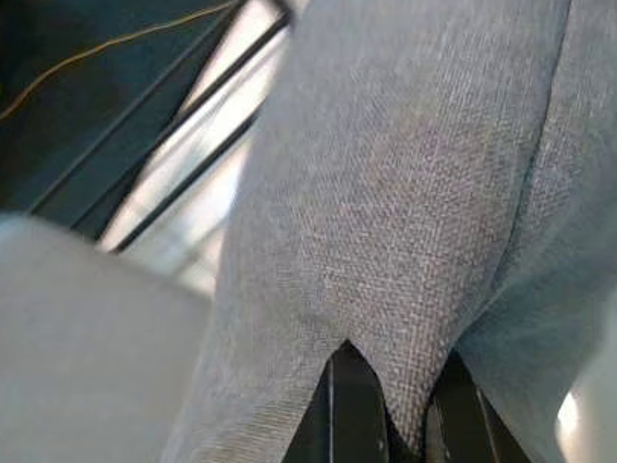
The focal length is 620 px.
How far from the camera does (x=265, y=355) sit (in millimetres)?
125

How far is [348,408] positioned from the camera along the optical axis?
78mm

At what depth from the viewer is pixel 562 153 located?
0.103 m

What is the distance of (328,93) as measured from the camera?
130 millimetres

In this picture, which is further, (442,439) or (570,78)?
(570,78)

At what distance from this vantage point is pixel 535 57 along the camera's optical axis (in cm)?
10.8

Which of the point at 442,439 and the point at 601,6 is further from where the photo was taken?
the point at 601,6

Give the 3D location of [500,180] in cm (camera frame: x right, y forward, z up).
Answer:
(3.0, 9.7, 0.8)

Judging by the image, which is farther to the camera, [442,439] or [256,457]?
[256,457]

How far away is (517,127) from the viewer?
0.331 ft

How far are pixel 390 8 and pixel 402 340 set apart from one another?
75 mm

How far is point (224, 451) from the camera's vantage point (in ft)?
0.406

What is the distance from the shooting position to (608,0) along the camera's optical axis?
0.395ft

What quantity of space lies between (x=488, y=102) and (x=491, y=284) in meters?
0.031

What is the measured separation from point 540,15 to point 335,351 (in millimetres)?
71

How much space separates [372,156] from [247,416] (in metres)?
0.057

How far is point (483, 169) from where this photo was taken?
0.320 feet

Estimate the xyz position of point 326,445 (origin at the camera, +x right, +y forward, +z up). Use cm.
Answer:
(0.2, 7.2, -2.6)

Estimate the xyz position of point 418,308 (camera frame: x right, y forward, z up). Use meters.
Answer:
(0.016, 0.090, -0.011)

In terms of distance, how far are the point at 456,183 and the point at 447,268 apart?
1.5cm
